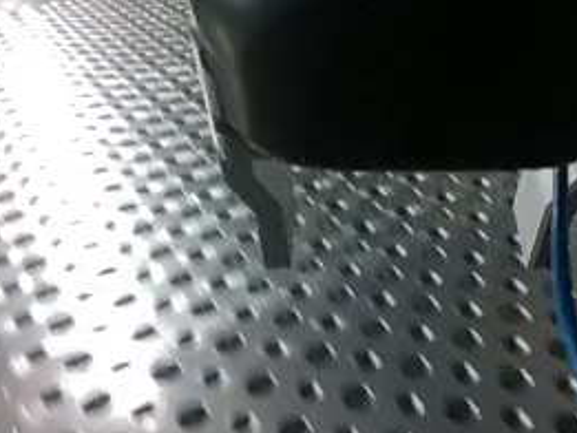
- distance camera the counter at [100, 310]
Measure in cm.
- around 22.7 centimetres
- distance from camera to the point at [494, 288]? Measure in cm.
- around 22.1 centimetres
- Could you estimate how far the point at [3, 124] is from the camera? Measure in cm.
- around 37.2 centimetres
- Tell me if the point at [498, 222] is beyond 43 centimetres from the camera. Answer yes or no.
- no
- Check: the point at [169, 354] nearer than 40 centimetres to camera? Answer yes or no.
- yes
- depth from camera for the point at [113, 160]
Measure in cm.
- around 32.6 centimetres
